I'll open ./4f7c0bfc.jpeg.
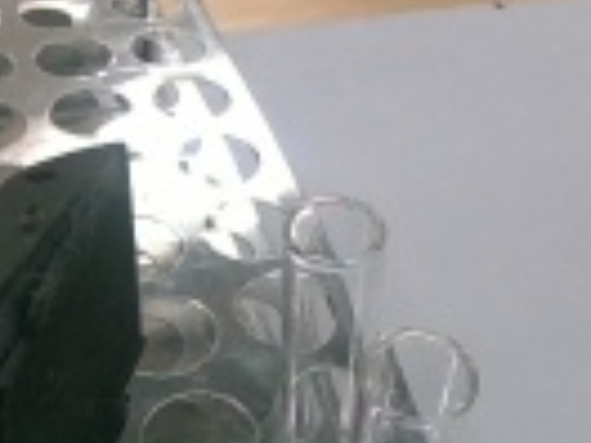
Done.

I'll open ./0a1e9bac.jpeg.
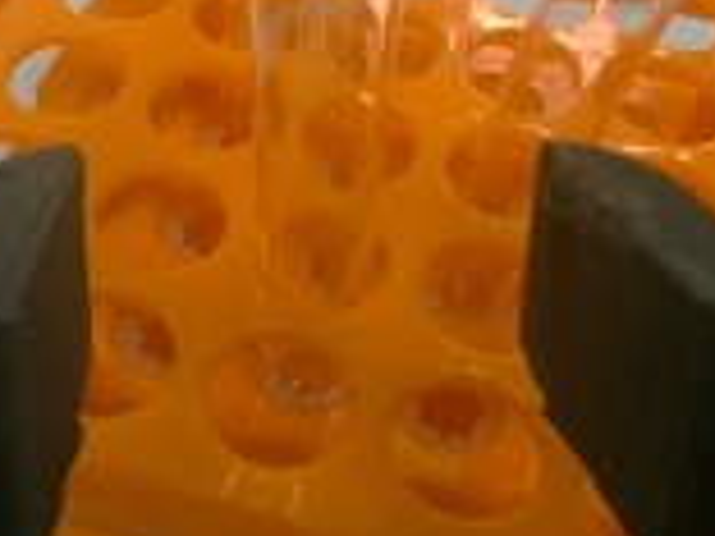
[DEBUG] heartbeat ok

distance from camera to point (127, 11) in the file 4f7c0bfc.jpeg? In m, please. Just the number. 0.262
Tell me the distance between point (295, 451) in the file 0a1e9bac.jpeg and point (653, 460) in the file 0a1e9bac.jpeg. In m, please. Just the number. 0.046
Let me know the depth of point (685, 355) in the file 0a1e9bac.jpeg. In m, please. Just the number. 0.078
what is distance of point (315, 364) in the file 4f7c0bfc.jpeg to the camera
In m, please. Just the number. 0.175
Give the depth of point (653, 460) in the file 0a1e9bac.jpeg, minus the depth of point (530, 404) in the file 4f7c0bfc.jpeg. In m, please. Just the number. -0.179
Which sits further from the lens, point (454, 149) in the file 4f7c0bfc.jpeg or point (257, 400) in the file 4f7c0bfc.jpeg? point (454, 149) in the file 4f7c0bfc.jpeg
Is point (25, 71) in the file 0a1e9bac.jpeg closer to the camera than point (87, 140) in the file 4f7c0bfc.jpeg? Yes
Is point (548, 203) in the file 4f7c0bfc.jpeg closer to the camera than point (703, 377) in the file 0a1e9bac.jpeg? No
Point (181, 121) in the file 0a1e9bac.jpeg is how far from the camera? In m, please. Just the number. 0.147
